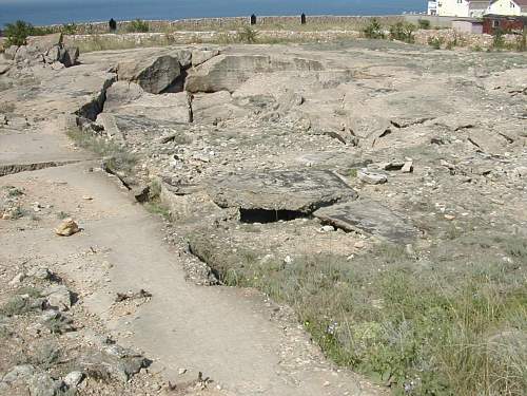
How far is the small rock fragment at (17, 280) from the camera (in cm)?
619.1
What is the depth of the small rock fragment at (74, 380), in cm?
435.5
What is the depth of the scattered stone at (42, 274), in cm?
625.4
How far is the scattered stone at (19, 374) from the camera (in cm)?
438.7
